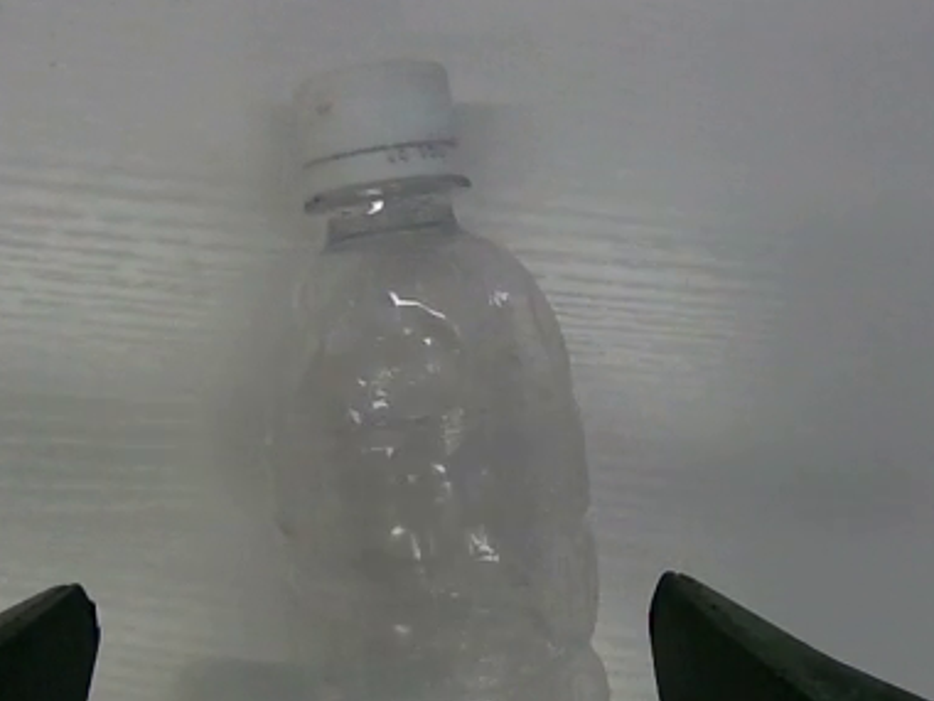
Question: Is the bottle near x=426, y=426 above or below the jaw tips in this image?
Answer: The bottle near x=426, y=426 appears above the jaw tips in the image.

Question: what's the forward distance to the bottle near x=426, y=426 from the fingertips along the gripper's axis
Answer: The bottle near x=426, y=426 is 0.045 m ahead.

